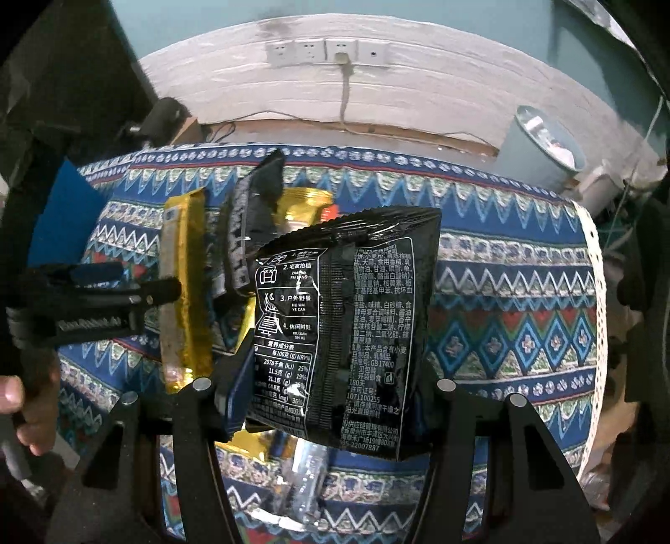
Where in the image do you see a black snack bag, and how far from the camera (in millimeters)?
(348, 327), 85 millimeters

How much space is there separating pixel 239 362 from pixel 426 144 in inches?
33.74

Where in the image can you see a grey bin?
(545, 147)

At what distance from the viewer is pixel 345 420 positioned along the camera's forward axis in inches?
3.10

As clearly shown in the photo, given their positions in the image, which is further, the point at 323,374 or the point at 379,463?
the point at 379,463

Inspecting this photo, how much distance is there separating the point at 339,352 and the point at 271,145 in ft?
0.741

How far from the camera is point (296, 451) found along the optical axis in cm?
13.6

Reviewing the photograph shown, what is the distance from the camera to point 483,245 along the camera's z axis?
0.659ft

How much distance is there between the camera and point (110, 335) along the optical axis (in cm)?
9.7

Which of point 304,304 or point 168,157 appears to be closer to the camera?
point 304,304

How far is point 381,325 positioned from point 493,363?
15.8 centimetres

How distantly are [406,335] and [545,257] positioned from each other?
216mm

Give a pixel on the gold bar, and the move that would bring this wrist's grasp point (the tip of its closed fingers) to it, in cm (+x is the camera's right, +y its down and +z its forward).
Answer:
(184, 289), offset (-11.0, -2.2, 5.2)

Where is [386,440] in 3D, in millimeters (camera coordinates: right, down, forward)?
(21, 57, 71)

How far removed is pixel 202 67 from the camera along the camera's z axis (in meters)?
0.571

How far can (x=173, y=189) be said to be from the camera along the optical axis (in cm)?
24.7

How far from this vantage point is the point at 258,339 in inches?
3.90

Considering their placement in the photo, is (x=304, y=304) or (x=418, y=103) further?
(x=418, y=103)

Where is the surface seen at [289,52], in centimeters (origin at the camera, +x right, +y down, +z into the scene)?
(-9.7, -61.1, 52.4)

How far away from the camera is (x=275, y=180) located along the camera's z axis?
0.176m
